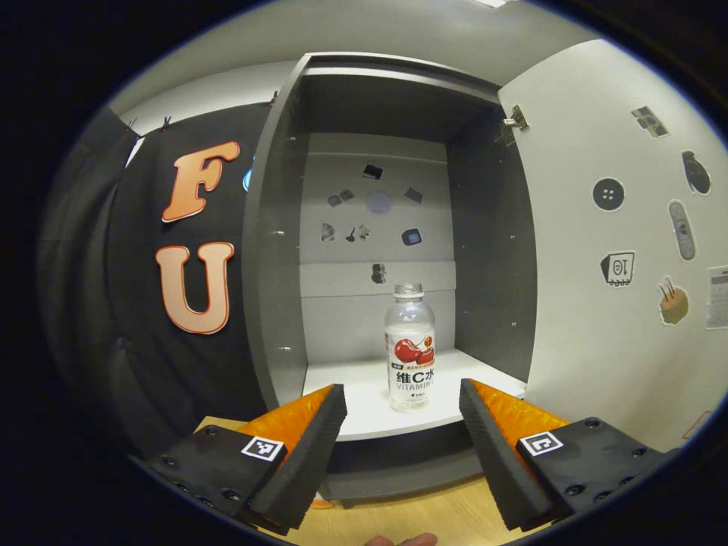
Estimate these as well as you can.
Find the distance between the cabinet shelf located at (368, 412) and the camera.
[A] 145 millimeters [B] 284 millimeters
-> B
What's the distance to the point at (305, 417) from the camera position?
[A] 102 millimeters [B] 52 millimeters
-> A
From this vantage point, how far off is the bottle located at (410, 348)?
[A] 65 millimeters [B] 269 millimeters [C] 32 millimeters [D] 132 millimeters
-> B
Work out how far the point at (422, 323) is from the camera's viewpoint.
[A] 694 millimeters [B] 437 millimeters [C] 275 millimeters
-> C
